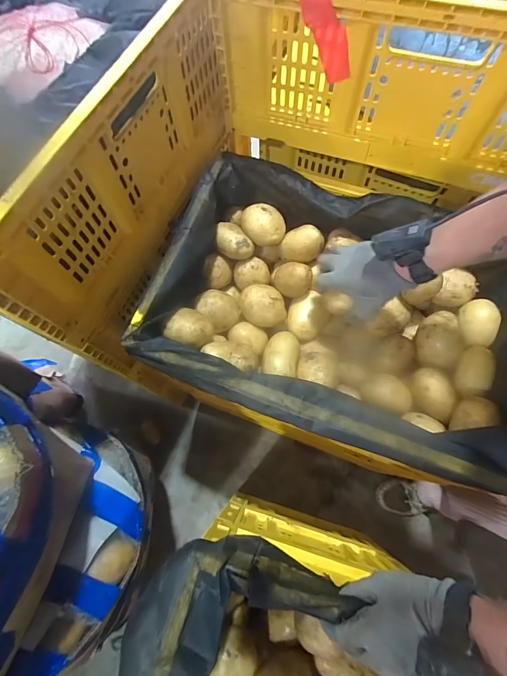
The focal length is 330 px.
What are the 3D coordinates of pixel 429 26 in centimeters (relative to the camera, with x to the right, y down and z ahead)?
(20.7, -36.6, 39.2)

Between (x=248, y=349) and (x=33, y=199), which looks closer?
(x=33, y=199)

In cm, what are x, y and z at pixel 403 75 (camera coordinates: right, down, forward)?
(20.6, -35.8, 45.6)

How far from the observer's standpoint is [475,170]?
20.53 inches

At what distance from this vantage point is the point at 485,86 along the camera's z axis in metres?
0.432

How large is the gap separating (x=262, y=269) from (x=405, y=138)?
0.313 meters

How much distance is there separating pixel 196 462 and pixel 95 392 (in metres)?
0.423

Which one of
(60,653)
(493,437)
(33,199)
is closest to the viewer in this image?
(33,199)

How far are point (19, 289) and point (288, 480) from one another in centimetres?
90.7

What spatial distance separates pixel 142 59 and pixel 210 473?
1005 mm

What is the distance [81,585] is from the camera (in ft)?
1.749

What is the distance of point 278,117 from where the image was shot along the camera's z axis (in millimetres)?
566

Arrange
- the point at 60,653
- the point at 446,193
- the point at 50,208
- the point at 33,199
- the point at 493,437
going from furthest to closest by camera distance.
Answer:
the point at 446,193 → the point at 60,653 → the point at 493,437 → the point at 50,208 → the point at 33,199

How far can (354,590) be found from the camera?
0.403 meters

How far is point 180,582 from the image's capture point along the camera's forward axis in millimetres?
403

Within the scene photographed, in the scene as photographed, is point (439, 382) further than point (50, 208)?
Yes

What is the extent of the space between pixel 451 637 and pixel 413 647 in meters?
0.044

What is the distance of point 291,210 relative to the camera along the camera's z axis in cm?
65.8

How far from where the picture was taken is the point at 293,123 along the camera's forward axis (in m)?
0.565

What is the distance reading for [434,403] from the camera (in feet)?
1.749

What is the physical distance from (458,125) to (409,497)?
0.911 meters

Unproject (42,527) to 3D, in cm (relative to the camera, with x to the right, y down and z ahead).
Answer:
(-27.0, 24.2, 42.7)
